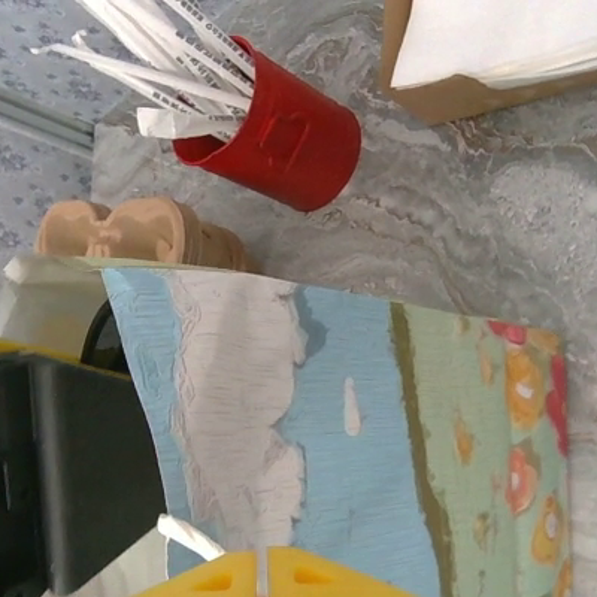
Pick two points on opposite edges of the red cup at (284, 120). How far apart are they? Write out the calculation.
Physical size ≈ 8.3 cm
Edge pixels: (246, 186), (306, 84)
Size in the image = √((306 - 246)² + (186 - 84)²) = 118 px
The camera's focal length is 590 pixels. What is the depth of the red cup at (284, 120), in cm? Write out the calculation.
Distance = focal length · physical size / size in the image = 590 · 8.3 / 118 = 41.5 cm
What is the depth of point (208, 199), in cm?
60.4
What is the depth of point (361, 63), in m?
0.47
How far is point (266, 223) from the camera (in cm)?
53.1
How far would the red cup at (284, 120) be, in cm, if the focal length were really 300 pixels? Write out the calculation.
Distance = focal length · physical size / size in the image = 300 · 8.3 / 118 = 21.1 cm
